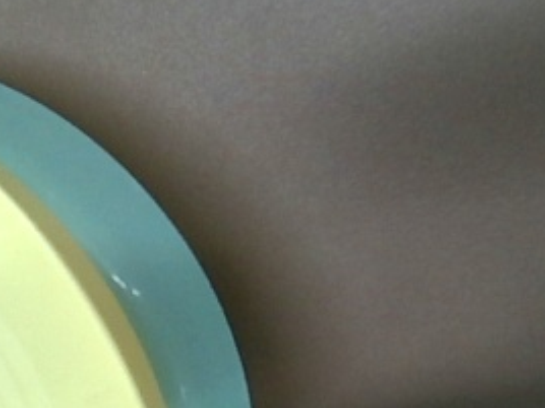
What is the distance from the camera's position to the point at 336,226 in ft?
0.551

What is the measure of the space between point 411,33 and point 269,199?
45mm

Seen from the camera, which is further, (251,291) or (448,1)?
(251,291)

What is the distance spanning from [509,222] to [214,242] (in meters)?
0.063

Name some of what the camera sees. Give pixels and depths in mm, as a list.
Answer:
- round pale mint-green plate [123,218]: 172 mm

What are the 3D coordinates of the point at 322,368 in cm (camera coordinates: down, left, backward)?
(3.7, -1.1, -17.6)

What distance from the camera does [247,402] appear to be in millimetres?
178

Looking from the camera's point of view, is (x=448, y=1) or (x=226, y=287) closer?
(x=448, y=1)

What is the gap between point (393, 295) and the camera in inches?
6.61

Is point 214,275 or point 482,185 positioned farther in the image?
point 214,275

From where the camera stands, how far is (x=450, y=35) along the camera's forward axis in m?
0.153

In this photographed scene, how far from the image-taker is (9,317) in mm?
166

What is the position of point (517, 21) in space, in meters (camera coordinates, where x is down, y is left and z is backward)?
(-0.034, -0.045, -0.149)

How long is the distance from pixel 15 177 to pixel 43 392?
4.9cm

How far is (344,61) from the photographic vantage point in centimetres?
16.0

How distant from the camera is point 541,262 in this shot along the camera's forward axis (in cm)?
15.8

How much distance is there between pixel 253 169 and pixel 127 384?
0.177 feet

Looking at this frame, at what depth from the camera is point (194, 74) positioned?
17.0 centimetres
